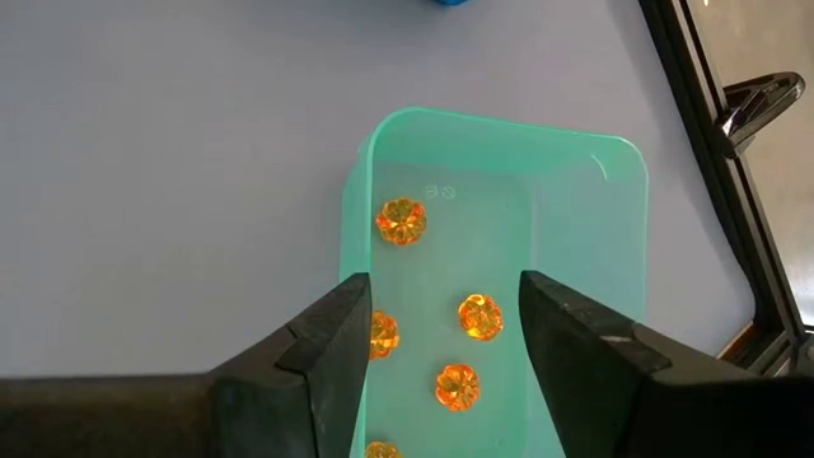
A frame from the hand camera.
Q: lateral offset of the teal bin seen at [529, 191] from the gripper fingers?
A: That's 0.058 meters right.
Q: What's the remaining forward stroke to the teal bin?
A: Around 0.125 meters to go.
